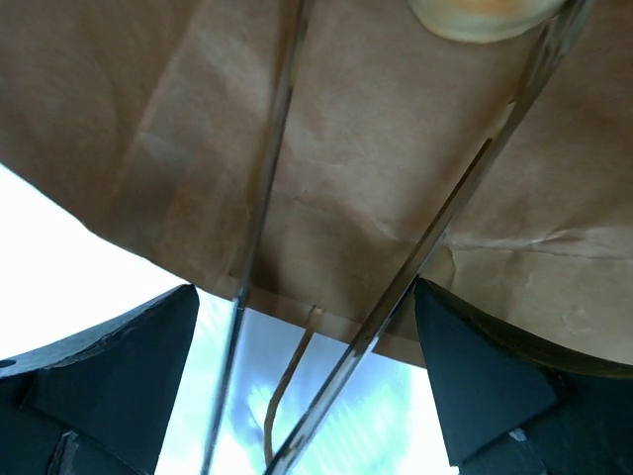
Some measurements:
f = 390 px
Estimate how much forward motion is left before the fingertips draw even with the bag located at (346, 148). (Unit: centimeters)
Around 3.9 cm to go.
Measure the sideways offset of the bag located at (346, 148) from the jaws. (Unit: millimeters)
It comes to 16 mm right.
